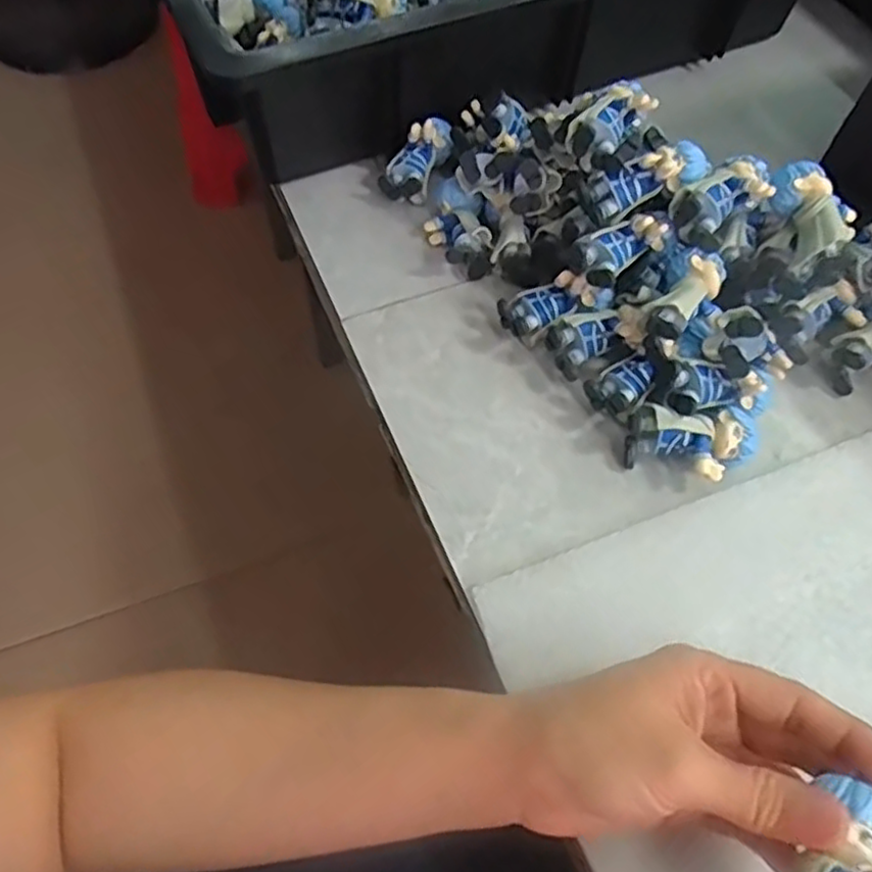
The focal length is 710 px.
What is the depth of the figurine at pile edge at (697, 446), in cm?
34.5
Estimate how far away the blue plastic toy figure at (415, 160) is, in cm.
42.9
